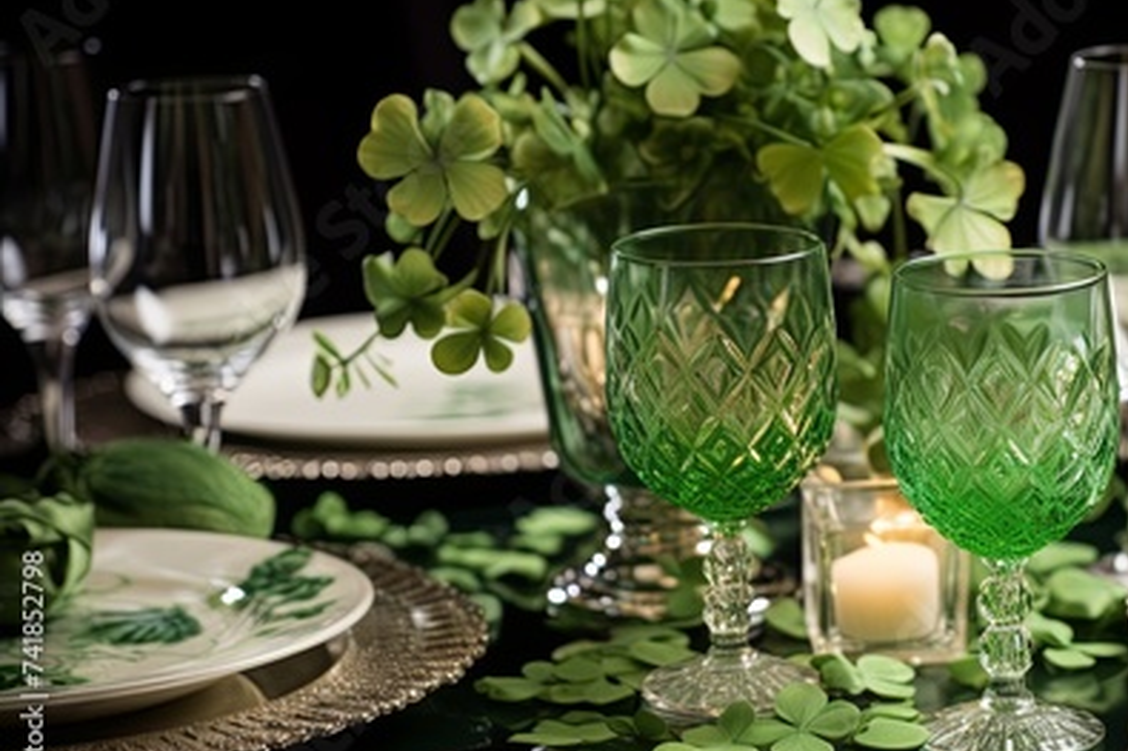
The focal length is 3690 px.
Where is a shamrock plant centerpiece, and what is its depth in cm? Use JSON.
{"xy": [678, 138], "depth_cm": 135.9}
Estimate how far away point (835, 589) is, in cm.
131.1
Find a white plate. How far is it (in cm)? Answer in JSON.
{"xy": [378, 401], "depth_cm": 164.4}
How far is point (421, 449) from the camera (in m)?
1.564
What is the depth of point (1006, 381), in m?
1.187
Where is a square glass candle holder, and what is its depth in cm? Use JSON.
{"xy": [878, 575], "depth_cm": 130.4}
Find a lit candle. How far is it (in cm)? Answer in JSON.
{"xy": [889, 592], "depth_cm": 130.3}
